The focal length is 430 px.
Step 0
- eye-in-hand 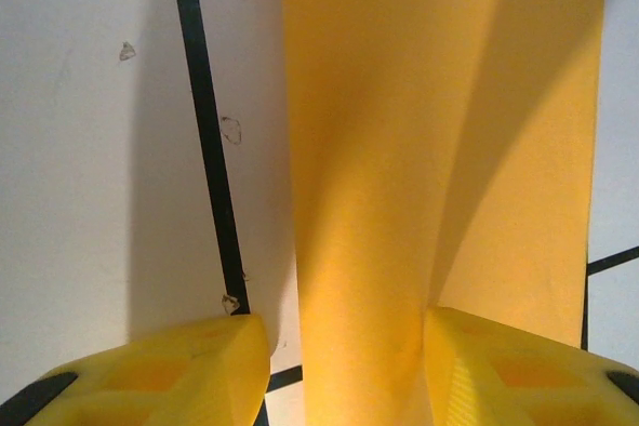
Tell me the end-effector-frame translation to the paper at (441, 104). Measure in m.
0.024 m to the right, then 0.042 m up, then 0.028 m forward
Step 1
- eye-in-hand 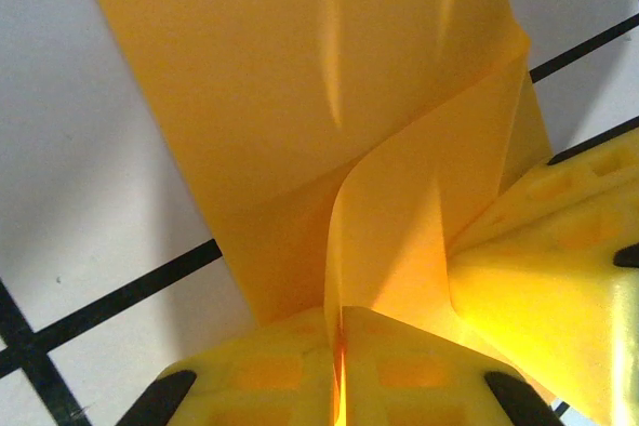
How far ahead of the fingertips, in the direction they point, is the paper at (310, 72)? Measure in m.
0.021 m
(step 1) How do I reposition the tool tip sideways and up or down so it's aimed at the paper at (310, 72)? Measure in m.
0.006 m to the left, then 0.051 m up
